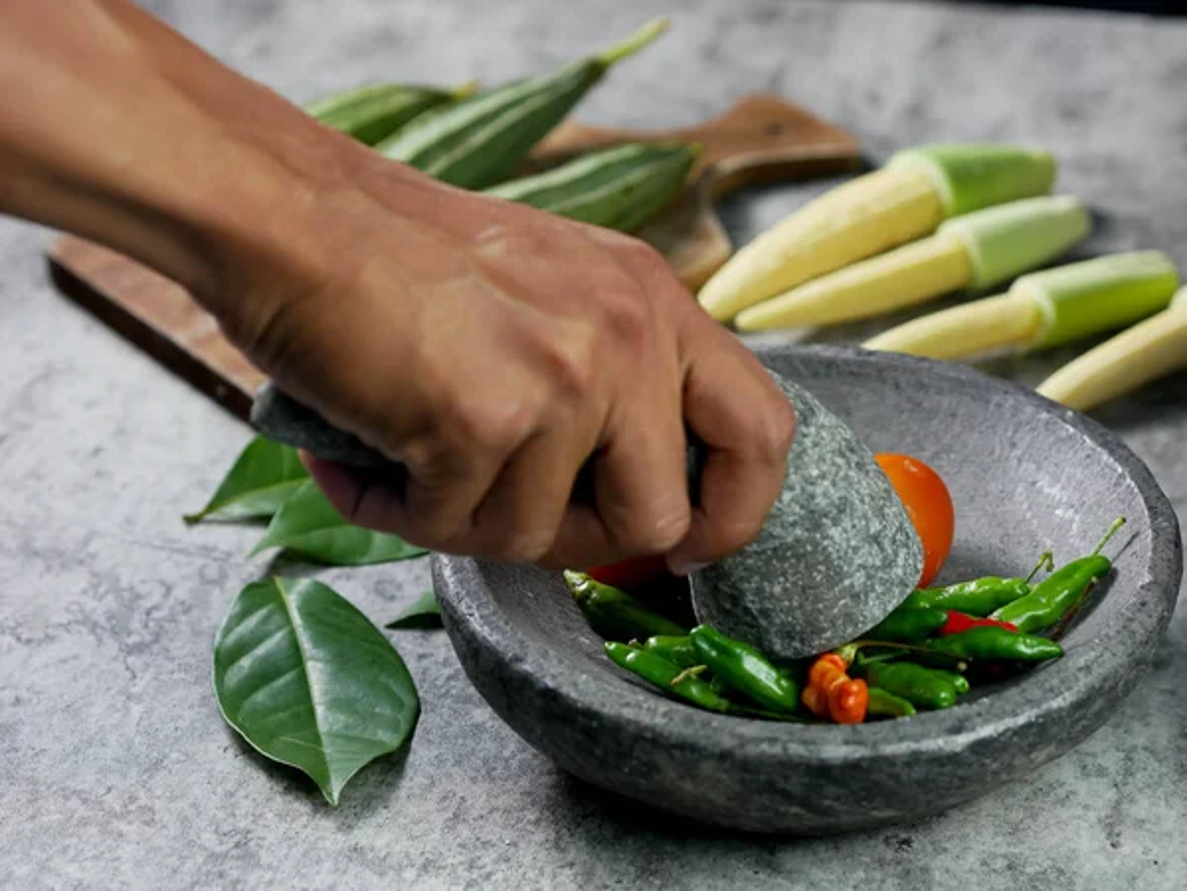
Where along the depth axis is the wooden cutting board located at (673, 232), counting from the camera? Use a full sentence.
The range from the camera to the wooden cutting board located at (673, 232) is 0.902m.

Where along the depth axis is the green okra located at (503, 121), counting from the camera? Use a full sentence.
The range from the camera to the green okra located at (503, 121) is 0.924m.

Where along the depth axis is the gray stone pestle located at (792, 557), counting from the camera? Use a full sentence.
The range from the camera to the gray stone pestle located at (792, 557) is 0.594m.

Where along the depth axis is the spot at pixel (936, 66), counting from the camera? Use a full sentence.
The range from the camera to the spot at pixel (936, 66) is 1.047m.

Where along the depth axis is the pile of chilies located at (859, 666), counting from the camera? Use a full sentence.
The range from the camera to the pile of chilies located at (859, 666) is 0.613m.

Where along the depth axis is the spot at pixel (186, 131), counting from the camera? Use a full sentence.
The range from the camera to the spot at pixel (186, 131) is 0.473m.

